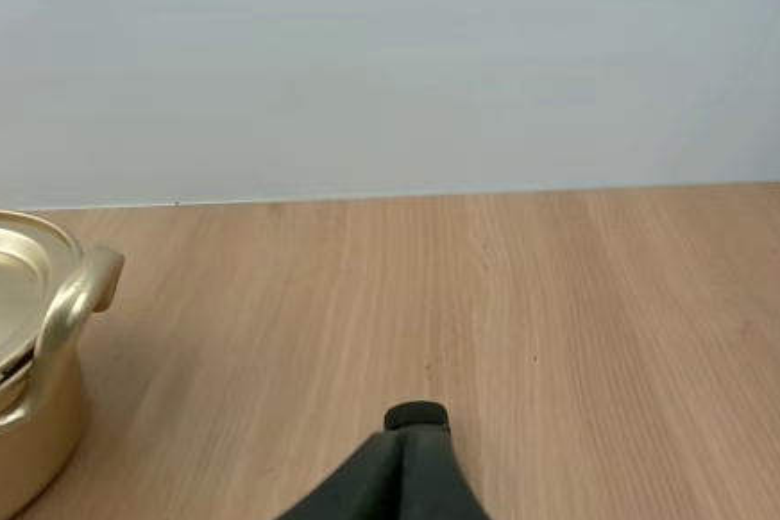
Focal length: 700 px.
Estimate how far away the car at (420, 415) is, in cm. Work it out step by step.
Actual size ~ 2.6 cm
Edges: (385, 414), (448, 416)
Size in pixels = sqrt((448 - 385)**2 + (416 - 414)**2) = 63 px
Depth = focal length * actual size / size in pixels = 700 * 2.6 / 63 = 28.9 cm
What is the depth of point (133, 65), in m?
0.428
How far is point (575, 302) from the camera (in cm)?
37.7
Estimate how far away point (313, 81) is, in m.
0.441
